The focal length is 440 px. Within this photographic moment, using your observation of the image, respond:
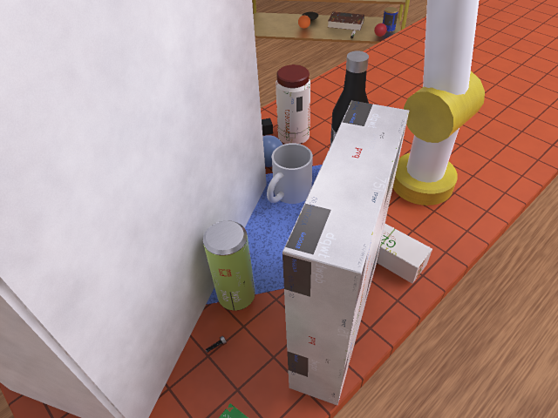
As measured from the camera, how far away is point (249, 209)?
708 mm

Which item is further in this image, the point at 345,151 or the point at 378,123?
the point at 378,123

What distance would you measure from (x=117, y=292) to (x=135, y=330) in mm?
66

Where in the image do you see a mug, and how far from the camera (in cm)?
[290, 178], 69.4 cm

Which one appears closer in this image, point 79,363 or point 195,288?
point 79,363

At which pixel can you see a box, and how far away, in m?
[338, 247], 0.330 m

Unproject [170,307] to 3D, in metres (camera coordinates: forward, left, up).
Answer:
(0.503, 0.125, -0.114)

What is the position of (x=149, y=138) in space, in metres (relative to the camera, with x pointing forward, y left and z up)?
(0.389, 0.115, 0.062)

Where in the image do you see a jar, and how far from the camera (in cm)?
(293, 104), 76.7 cm

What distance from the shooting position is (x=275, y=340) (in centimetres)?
57.0

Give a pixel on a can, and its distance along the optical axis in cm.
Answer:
[230,264], 51.9 cm

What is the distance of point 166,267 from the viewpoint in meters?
0.47

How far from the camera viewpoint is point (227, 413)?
484mm

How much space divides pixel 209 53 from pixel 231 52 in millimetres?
58

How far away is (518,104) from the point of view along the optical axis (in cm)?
90.6

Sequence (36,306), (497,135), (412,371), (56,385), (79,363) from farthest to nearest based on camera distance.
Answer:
(412,371), (497,135), (56,385), (79,363), (36,306)

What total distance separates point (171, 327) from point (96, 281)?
0.18m

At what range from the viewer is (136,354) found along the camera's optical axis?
0.45 meters

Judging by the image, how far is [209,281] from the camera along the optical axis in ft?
1.99

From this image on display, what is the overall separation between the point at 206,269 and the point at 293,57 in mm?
1928

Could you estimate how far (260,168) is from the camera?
71.5cm
